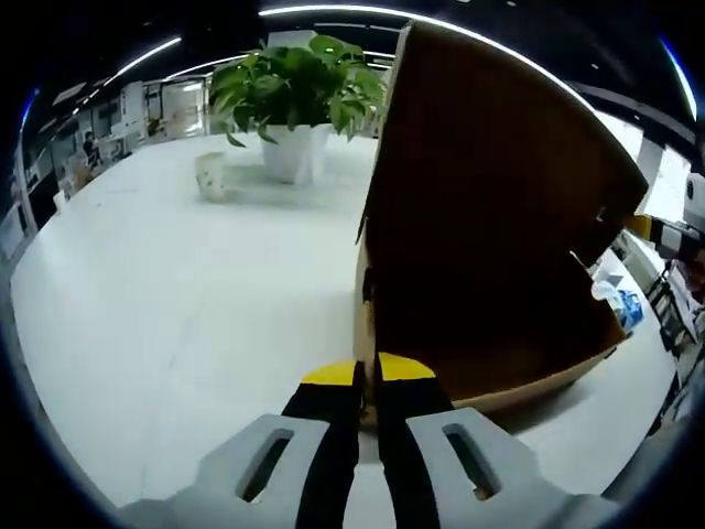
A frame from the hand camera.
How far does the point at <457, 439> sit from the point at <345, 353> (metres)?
0.164
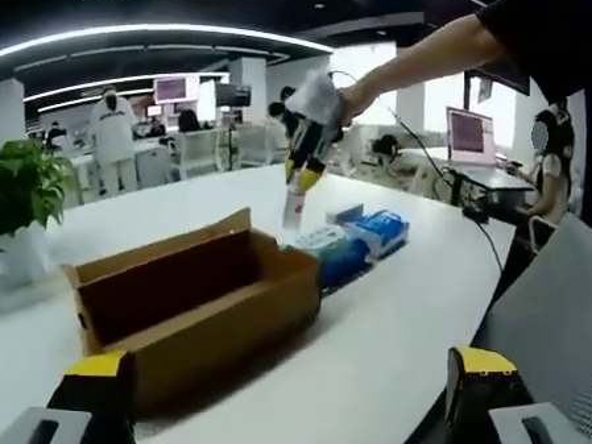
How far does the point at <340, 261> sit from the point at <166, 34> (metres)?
5.502
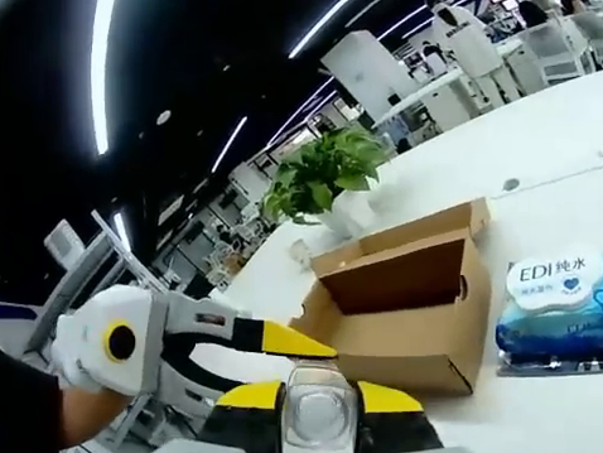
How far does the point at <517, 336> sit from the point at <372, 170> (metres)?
0.623
